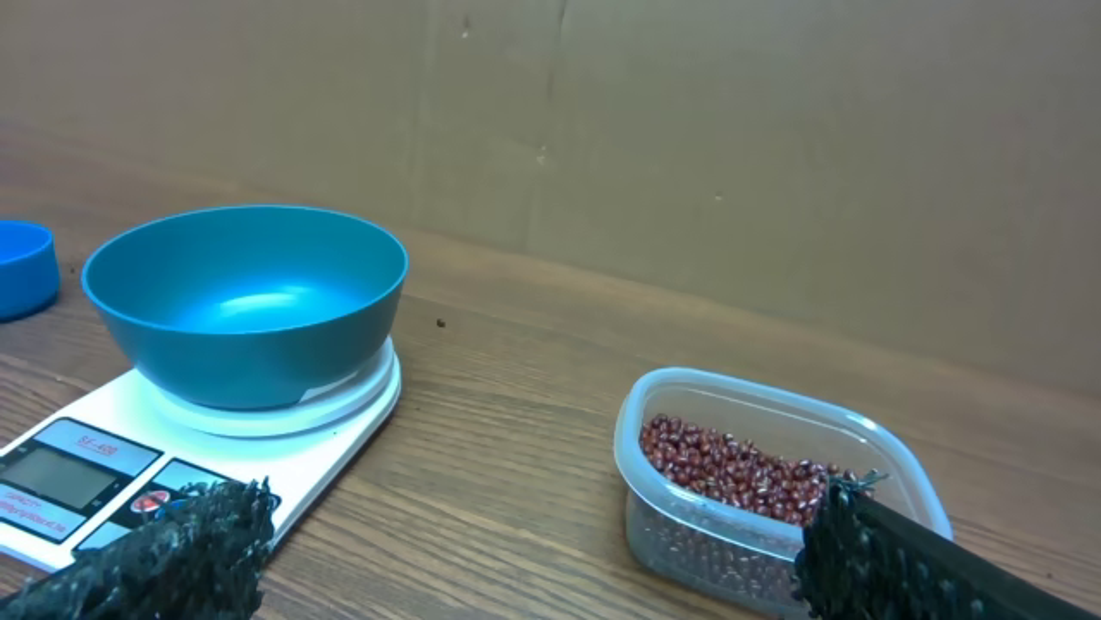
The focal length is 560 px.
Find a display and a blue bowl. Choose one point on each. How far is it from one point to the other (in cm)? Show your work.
Display: at (47, 472), depth ≈ 27.4 cm
Blue bowl: at (243, 293), depth ≈ 38.7 cm
Offset in the image plane ≈ 9.8 cm
Depth offset = 38.7 − 27.4 = 11.3 cm
Distance = √(offset in the image plane² + depth offset²) = √(9.8² + 11.3²) = 15.0 cm
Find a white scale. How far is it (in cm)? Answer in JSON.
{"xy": [105, 462], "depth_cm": 28.2}
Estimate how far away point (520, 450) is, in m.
0.36
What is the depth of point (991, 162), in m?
0.49
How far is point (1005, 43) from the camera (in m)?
0.46
